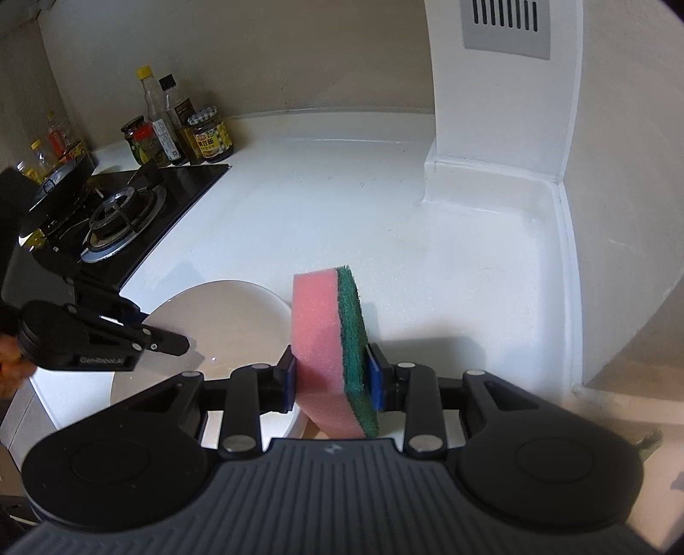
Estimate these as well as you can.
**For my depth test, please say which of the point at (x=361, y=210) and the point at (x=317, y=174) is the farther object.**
The point at (x=317, y=174).

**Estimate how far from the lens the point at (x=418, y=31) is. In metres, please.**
0.306 m.

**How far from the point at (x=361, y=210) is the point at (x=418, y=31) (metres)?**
0.253 m.

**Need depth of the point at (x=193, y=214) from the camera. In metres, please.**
0.431 m.

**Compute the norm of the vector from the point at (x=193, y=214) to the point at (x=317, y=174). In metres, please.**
0.192 m.

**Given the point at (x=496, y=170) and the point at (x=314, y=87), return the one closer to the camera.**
The point at (x=496, y=170).

